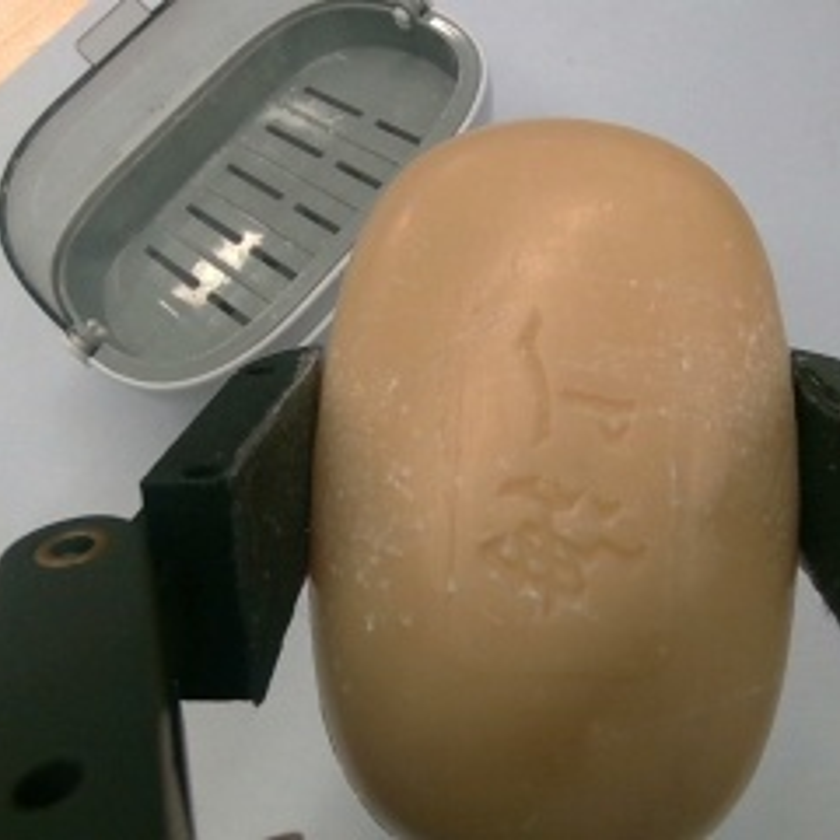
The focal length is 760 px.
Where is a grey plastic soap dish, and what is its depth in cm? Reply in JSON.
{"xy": [197, 173], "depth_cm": 21.9}
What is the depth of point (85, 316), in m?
0.193
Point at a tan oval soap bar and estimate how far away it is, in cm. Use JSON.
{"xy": [554, 561], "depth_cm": 8.1}
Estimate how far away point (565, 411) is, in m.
0.084
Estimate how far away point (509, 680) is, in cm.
7.9
